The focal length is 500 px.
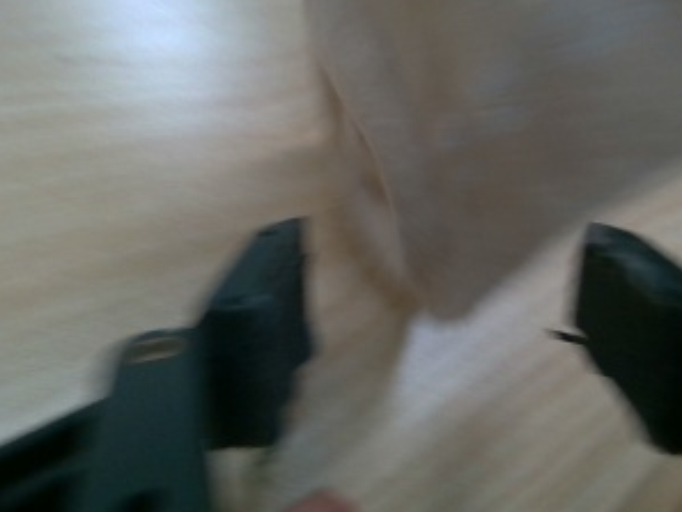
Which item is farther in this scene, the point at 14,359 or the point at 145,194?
the point at 145,194

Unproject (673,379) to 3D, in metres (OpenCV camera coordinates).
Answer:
(0.047, 0.017, 0.065)

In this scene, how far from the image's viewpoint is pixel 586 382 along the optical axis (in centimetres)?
12.8

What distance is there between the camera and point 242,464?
0.10 m

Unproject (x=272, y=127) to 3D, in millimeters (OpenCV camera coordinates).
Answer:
(-20, -39, 155)

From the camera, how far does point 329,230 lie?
0.14m

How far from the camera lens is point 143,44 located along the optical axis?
0.16 meters

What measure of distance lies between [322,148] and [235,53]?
0.05 m

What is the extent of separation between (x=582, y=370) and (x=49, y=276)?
133mm

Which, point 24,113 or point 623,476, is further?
point 24,113

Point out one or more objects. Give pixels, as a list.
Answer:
- sock [481,122]

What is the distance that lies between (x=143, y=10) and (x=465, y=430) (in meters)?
0.17

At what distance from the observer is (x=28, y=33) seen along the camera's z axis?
0.16 m

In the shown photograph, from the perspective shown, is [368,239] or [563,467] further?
[368,239]

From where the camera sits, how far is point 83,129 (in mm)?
142

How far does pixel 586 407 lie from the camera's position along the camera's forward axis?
0.12 metres

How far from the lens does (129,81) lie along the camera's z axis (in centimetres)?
15.4

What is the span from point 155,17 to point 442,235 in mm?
127
